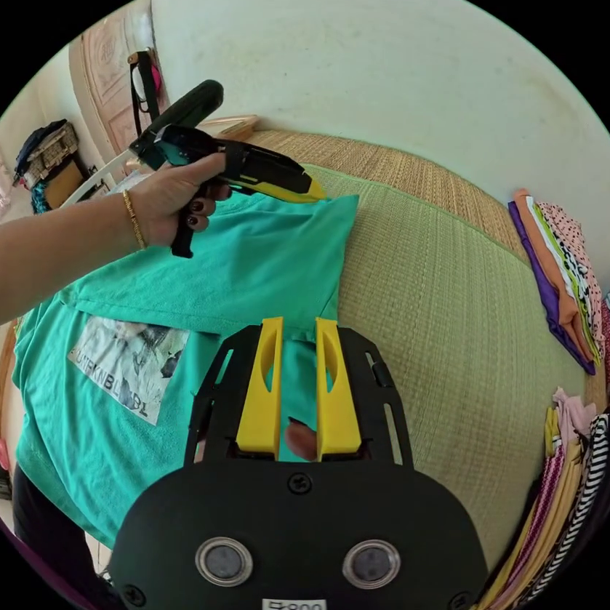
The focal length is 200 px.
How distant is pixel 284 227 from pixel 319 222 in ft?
0.152

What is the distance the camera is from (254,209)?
281mm

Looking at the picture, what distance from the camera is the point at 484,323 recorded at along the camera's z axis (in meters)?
0.204

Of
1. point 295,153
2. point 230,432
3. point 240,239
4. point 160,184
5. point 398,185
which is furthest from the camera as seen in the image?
point 295,153

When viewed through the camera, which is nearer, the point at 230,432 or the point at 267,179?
the point at 230,432

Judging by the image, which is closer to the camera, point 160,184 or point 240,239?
point 160,184

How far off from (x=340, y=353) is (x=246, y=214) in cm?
25.8

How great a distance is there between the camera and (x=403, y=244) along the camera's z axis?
261 millimetres

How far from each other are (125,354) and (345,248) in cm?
29.6

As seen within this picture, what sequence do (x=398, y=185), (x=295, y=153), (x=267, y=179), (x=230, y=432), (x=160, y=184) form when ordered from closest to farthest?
(x=230, y=432) → (x=160, y=184) → (x=267, y=179) → (x=398, y=185) → (x=295, y=153)

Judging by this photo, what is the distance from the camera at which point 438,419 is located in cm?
15.1

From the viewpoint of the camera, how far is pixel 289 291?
0.706ft

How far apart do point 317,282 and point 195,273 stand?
146 mm

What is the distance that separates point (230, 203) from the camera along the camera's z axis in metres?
0.293

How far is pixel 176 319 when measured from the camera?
196 mm

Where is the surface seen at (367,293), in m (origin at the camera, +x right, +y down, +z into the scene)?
(0.069, -0.014, 0.221)

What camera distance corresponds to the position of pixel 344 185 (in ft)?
1.080

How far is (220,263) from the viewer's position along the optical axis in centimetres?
23.5

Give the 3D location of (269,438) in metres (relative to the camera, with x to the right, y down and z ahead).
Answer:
(-0.011, 0.042, 0.056)

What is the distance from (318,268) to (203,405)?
0.189 m

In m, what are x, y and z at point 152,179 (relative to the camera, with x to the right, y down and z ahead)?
(-0.127, -0.110, 0.127)

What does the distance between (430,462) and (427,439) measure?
0.024 metres
